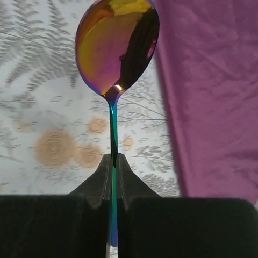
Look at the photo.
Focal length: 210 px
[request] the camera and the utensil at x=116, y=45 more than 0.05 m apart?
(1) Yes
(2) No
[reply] (1) Yes
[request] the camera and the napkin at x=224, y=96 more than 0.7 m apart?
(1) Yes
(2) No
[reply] (2) No
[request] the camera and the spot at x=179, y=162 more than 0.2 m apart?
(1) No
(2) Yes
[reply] (2) Yes
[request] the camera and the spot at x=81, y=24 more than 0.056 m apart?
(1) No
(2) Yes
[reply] (2) Yes
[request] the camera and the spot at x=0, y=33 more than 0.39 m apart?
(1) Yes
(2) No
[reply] (2) No
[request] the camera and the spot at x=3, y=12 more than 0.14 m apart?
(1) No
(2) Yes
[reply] (2) Yes
